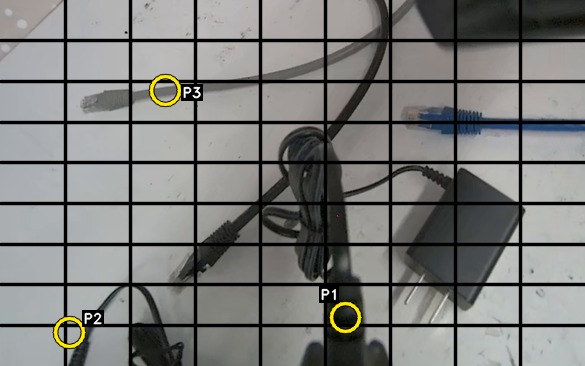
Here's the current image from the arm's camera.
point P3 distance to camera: 336 mm.
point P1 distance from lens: 85 mm.
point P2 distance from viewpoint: 281 mm.
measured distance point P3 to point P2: 159 mm.
